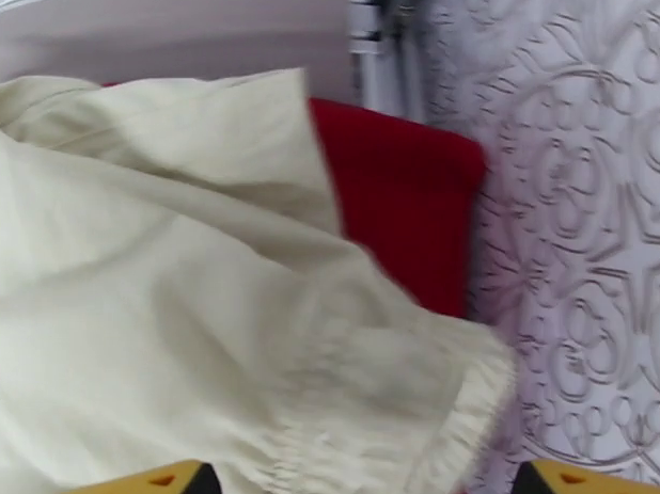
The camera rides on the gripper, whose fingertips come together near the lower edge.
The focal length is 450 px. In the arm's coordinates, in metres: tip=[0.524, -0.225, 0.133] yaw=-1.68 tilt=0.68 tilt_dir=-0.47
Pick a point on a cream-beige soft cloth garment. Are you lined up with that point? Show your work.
Cream-beige soft cloth garment: at (135, 212)
Spot straight below the gripper: (314, 410)
Error right in the picture ≈ -0.071 m
Error up in the picture ≈ 0.074 m
Picture right, in the arm's axes = (cos(yaw), sin(yaw)) = (cos(-1.68), sin(-1.68)) = (-0.109, -0.994)
Picture up, in the arm's axes = (-sin(yaw), cos(yaw)) = (0.994, -0.109)
Move = error right × picture right + error up × picture up = -0.071 × (-0.109, -0.994) + 0.074 × (0.994, -0.109) = (0.081, 0.063) m
New position = tip + move = (0.524, -0.225) + (0.081, 0.063) = (0.605, -0.162) m
Length of the move = √(0.081² + 0.063²) = 0.103 m
Lined up (within 0.02 m)? 0.103 ≥ 0.02, so no
